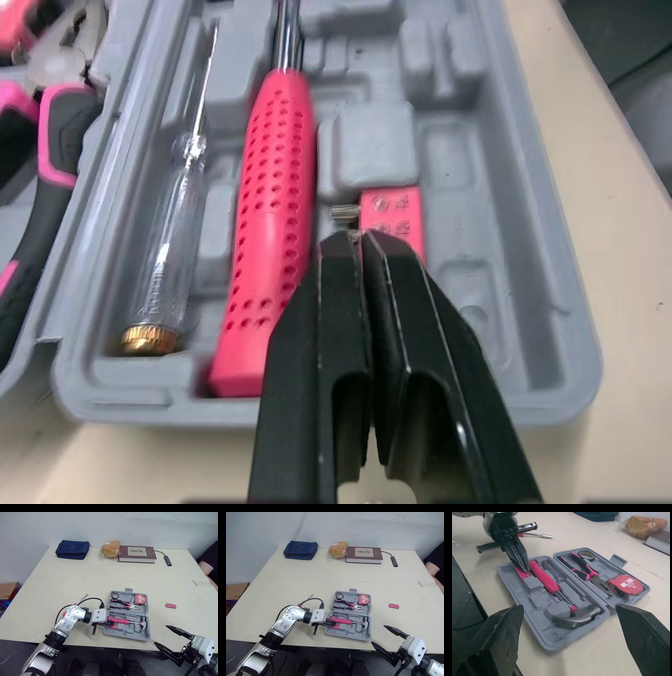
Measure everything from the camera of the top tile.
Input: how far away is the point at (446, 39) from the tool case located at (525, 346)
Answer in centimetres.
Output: 10.2 centimetres
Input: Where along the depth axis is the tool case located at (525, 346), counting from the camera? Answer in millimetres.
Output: 98 millimetres
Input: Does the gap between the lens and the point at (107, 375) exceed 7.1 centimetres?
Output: yes
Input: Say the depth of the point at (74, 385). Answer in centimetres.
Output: 8.7 centimetres
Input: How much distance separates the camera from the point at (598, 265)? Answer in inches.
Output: 4.7 inches
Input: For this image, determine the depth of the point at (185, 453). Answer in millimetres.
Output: 107 millimetres
